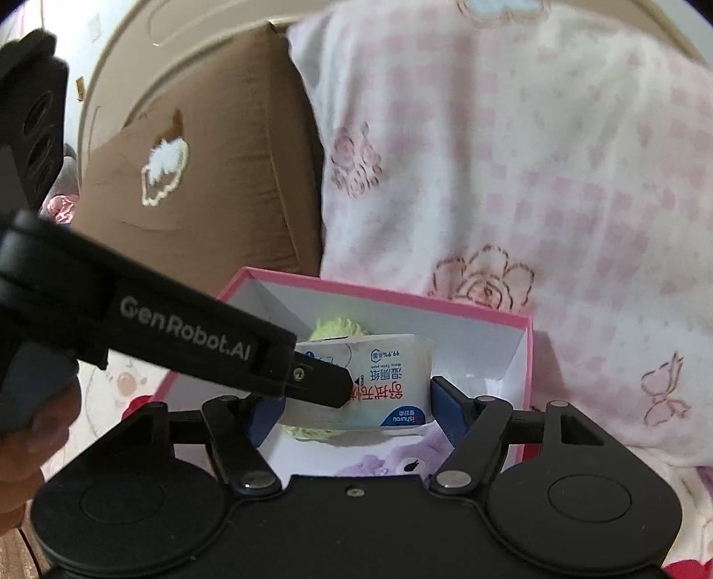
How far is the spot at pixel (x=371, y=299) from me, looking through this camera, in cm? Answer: 30.0 centimeters from the camera.
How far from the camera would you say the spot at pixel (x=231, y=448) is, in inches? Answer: It's roughly 2.6 inches from the lens.
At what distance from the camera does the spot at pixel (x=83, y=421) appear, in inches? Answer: Roughly 13.7 inches.
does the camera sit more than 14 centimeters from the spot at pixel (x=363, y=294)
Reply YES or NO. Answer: YES
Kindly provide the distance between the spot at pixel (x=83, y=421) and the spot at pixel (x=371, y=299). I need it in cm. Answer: approx 45.7 centimeters
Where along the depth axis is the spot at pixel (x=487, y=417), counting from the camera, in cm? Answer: I'd estimate 8.3 centimeters.
